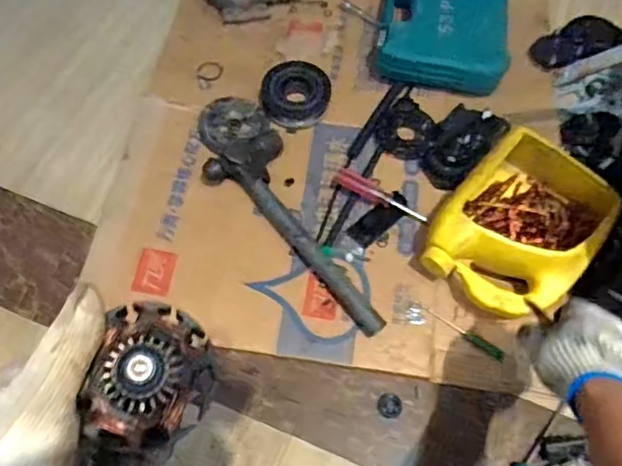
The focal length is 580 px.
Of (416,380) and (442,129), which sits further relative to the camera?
(442,129)

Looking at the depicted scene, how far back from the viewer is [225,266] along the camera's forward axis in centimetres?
79.9

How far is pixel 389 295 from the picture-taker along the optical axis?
29.74 inches

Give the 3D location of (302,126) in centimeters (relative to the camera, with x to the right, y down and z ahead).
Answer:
(-1.3, -16.3, 89.2)

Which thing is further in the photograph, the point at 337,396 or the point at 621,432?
the point at 337,396

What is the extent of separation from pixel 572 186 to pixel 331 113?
37.7 centimetres

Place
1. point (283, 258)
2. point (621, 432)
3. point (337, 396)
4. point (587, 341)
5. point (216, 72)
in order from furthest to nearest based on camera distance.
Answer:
point (216, 72), point (283, 258), point (337, 396), point (587, 341), point (621, 432)

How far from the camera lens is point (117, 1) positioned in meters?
1.067

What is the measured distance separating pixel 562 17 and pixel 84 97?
82.3cm

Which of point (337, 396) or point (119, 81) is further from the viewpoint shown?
point (119, 81)

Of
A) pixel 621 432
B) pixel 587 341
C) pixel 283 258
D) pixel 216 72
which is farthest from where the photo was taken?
pixel 216 72

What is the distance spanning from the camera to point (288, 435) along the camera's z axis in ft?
2.270

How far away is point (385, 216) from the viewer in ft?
2.666

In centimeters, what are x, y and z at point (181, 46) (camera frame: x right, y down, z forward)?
(-21.8, -31.4, 98.1)

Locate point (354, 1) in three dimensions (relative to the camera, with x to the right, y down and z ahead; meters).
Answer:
(0.075, -0.404, 1.020)

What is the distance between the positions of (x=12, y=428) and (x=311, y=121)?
2.304ft

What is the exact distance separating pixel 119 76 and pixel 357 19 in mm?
417

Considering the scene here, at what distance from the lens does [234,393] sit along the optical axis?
0.710 metres

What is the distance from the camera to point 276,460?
0.681m

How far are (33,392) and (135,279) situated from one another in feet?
1.633

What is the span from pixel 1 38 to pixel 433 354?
89.4 centimetres

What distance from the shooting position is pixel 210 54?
0.970 meters

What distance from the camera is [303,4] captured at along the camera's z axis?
1.022 m
